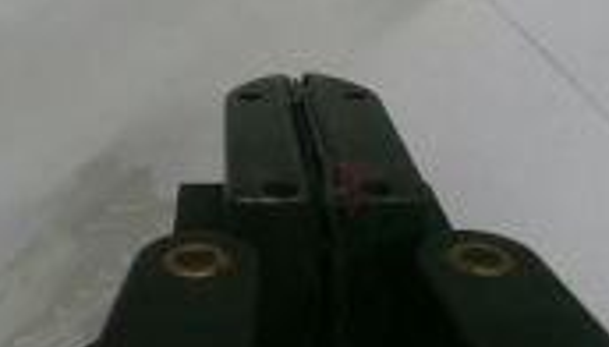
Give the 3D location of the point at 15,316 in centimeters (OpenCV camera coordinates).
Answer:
(-4.8, 2.4, 12.5)

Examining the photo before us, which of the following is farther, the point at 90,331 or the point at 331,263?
the point at 90,331

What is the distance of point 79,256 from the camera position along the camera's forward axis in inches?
5.09

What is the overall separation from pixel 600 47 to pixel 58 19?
0.332ft

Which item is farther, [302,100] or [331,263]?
[302,100]

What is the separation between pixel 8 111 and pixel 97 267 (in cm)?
3.3

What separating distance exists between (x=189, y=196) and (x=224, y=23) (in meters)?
0.057

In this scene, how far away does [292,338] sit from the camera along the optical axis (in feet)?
0.286

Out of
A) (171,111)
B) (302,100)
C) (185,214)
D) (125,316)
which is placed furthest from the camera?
(171,111)

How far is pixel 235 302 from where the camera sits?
0.072 metres

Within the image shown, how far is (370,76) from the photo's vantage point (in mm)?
143

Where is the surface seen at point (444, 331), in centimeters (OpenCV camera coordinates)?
(1.3, 1.5, 7.4)

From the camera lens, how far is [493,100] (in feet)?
0.473

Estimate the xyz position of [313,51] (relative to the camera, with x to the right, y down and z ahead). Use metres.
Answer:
(0.001, -0.022, 0.143)

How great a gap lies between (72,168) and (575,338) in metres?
0.092

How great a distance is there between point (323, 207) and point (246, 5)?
0.217ft

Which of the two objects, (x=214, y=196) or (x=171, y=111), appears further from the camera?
(x=171, y=111)

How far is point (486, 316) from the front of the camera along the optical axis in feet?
0.236

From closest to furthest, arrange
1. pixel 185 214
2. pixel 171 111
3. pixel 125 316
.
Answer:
pixel 125 316 → pixel 185 214 → pixel 171 111

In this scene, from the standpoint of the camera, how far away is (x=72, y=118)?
13.5 centimetres

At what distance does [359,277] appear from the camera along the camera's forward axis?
3.39 inches

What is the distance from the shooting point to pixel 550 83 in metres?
0.146
